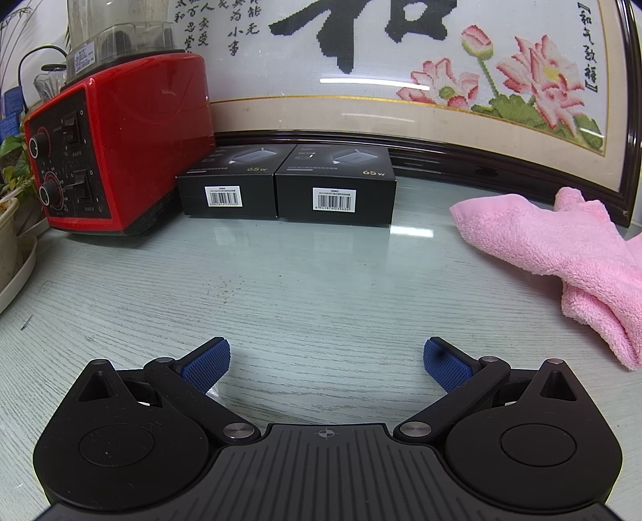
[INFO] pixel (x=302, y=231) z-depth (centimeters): 25.5
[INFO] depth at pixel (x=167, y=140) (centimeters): 23.8
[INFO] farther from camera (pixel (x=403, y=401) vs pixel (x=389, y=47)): pixel (x=389, y=47)
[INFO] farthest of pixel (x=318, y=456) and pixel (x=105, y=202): pixel (x=105, y=202)
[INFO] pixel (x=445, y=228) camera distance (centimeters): 26.3
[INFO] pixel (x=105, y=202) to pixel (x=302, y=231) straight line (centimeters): 17.7
